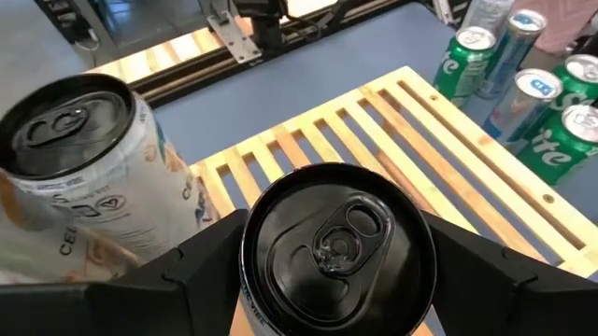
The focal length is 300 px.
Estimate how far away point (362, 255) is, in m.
0.09
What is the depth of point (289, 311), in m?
0.08
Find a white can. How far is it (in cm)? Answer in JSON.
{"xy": [108, 140], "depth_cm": 12.6}
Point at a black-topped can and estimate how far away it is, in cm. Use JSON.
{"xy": [337, 257], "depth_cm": 8.5}
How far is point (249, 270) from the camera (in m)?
0.08
